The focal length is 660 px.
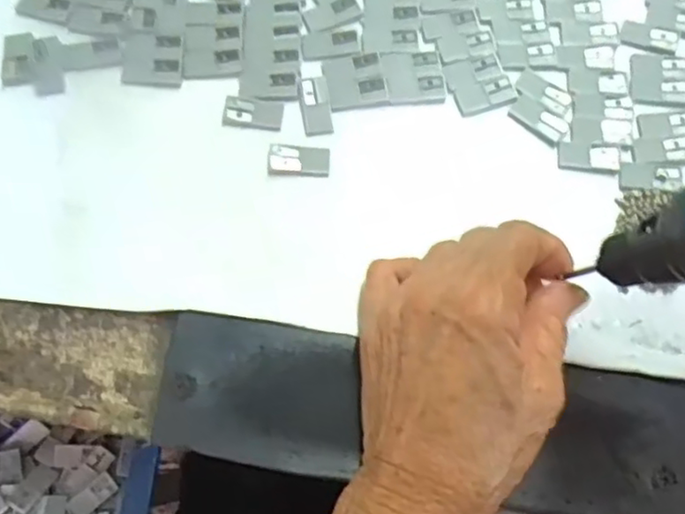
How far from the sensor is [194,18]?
0.32 m

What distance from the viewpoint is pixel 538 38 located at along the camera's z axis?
1.075 ft

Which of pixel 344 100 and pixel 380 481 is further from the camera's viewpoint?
pixel 344 100

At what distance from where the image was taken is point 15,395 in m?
0.27

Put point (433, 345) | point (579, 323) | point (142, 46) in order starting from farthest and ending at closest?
point (142, 46) → point (579, 323) → point (433, 345)

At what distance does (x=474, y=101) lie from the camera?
31.6 centimetres

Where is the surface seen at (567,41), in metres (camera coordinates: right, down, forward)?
(0.111, -0.106, 0.328)

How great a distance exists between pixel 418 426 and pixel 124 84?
210 mm

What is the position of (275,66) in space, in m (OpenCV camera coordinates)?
(-0.032, -0.091, 0.317)

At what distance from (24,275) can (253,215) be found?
0.10 meters

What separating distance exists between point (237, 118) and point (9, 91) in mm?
106

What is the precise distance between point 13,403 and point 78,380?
0.085ft

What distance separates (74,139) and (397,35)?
16.1 cm

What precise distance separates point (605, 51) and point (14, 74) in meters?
0.28

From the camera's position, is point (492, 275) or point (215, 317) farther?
point (215, 317)

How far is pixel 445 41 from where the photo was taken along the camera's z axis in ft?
1.06

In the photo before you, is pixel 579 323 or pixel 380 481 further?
pixel 579 323

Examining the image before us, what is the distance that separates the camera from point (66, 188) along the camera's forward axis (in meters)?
0.29

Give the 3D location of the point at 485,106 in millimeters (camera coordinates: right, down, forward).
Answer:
(68, -72, 315)

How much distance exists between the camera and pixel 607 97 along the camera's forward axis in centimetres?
31.9

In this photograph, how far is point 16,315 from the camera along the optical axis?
28.0cm

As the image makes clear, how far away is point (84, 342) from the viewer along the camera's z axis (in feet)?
0.91

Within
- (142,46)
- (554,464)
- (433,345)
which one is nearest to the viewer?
(433,345)
